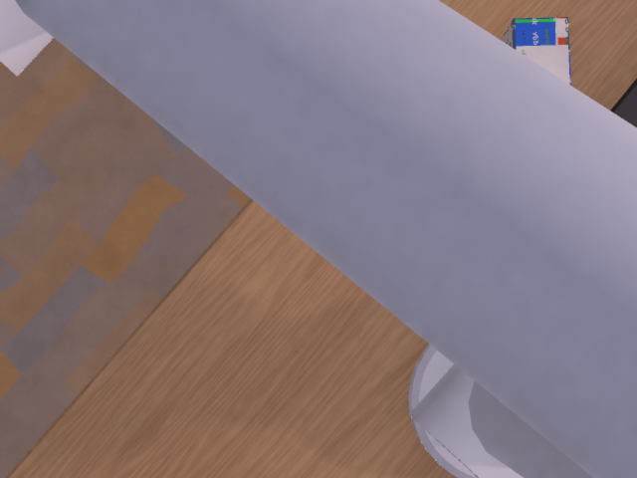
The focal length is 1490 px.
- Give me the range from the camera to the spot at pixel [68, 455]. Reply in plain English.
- The z-distance from the camera to the spot at pixel [68, 455] is 84.4 cm.
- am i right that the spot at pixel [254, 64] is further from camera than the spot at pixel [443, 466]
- No.
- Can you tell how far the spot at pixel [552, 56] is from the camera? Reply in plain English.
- From the look of it, the spot at pixel [552, 56] is 76.8 cm from the camera.
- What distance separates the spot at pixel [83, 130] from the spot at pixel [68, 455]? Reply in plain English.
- The Euclidean distance from the spot at pixel [83, 130] to the spot at pixel [68, 455] measures 96.2 cm.
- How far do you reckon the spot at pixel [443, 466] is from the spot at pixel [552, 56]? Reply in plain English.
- The 3D distance between the spot at pixel [443, 466] and the spot at pixel [552, 56] comes to 22.9 cm.
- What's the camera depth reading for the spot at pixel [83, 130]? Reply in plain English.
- Measured from the camera, the spot at pixel [83, 130] is 176.2 cm away.
